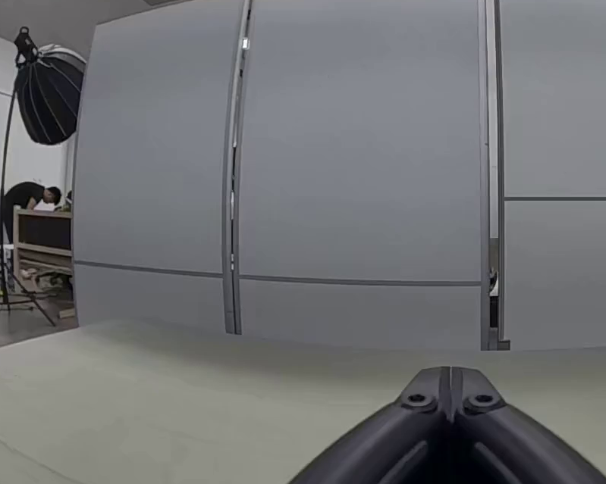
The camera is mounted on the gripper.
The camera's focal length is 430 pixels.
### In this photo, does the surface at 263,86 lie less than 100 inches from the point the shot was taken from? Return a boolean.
true

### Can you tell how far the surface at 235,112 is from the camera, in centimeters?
about 175.6 centimeters

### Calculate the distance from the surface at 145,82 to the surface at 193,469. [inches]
about 70.2 inches

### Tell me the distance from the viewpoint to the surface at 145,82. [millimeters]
about 1912 millimeters

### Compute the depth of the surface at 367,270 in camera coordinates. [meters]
about 1.587 meters

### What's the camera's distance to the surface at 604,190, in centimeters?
about 125.7 centimeters

